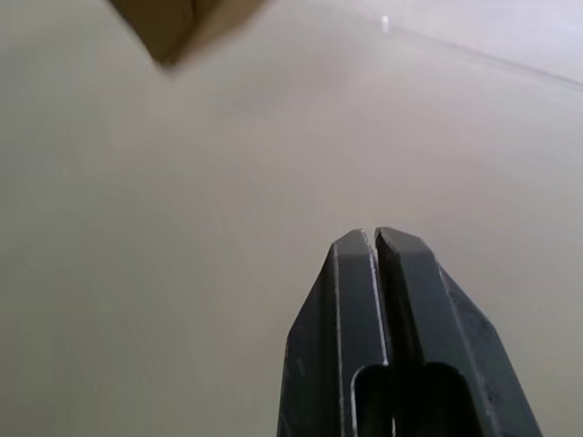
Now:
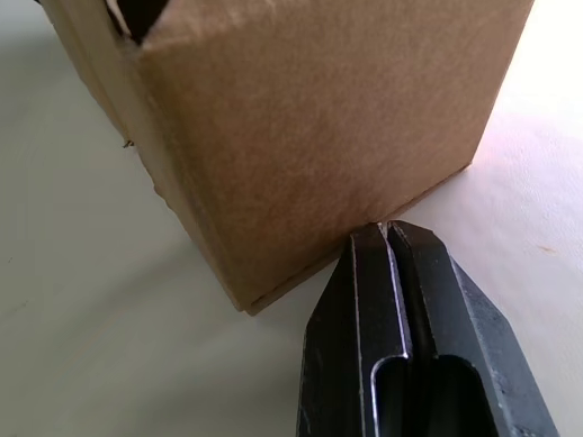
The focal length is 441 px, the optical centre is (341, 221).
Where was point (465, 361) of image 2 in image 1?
on the gripper
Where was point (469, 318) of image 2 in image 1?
on the gripper
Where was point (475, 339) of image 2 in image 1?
on the gripper
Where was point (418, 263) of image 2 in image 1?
on the gripper
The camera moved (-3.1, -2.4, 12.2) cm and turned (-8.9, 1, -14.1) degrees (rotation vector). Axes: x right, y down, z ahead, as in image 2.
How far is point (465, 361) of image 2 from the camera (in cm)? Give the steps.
Match in image 1: it moves with the camera, so can't triangulate
Depth: about 5.8 cm
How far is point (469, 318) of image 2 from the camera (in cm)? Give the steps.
Match in image 1: it moves with the camera, so can't triangulate
Depth: about 6.4 cm
